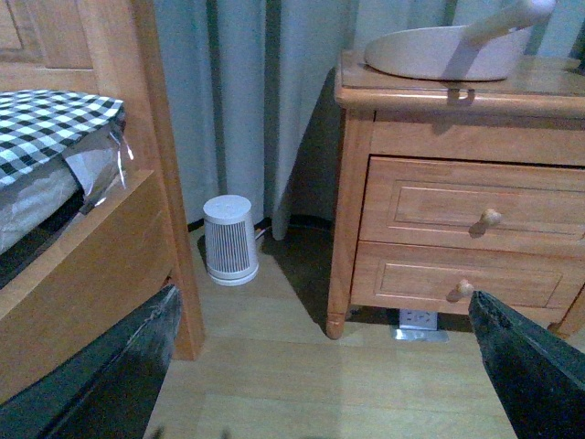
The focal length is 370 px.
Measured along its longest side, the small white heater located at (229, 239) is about 228 millimetres.
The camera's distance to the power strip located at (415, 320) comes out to 797 millimetres.
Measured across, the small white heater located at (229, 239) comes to 121 millimetres.
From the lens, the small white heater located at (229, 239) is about 858 millimetres away.
